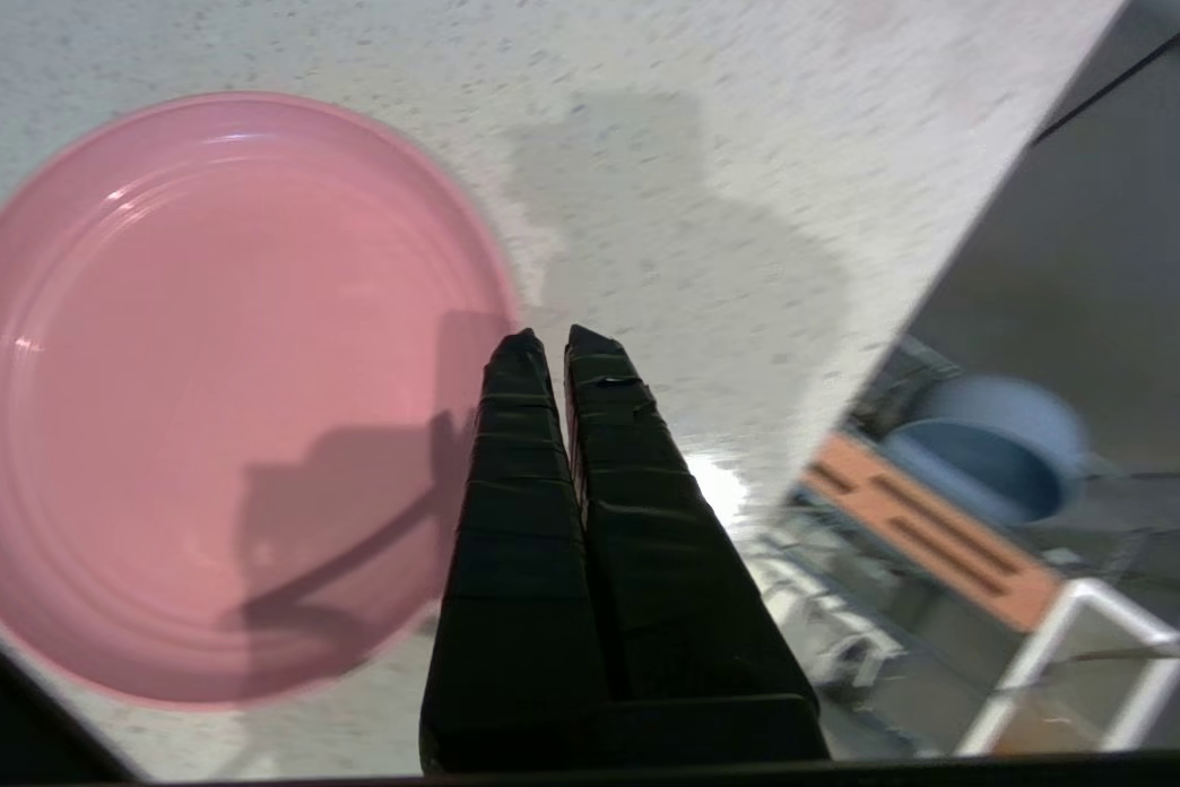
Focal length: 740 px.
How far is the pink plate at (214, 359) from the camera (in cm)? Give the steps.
Real span ~ 21.0 cm
Endpoints: (124, 693), (285, 99)
Span in pixels = sqrt((285 - 124)**2 + (693 - 99)**2) = 615 px
Distance from the camera = focal length * real span / span in pixels = 740 * 21.0 / 615 = 25.3 cm
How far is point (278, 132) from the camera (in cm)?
26.9
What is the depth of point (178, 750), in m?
0.251
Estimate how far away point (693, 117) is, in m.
0.276
